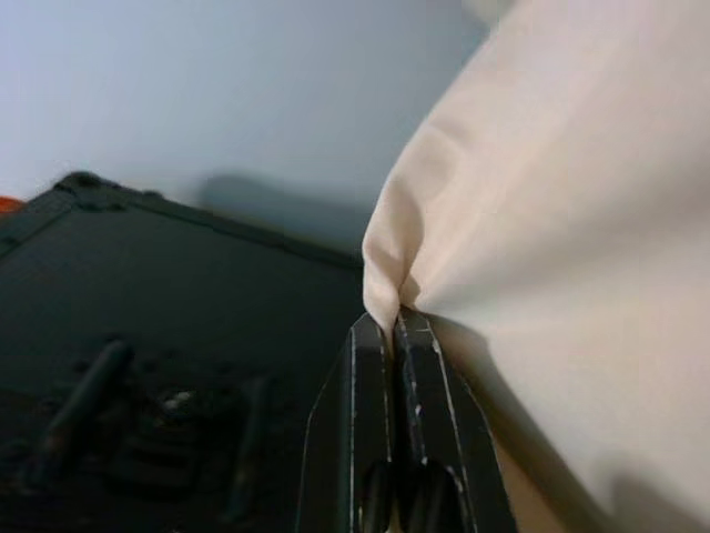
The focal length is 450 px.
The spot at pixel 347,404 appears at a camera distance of 72mm.
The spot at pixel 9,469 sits 202mm from the camera.
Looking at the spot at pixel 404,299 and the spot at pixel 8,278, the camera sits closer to the spot at pixel 404,299.
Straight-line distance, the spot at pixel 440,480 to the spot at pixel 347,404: 18mm.
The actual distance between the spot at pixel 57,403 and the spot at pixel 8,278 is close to 134mm.
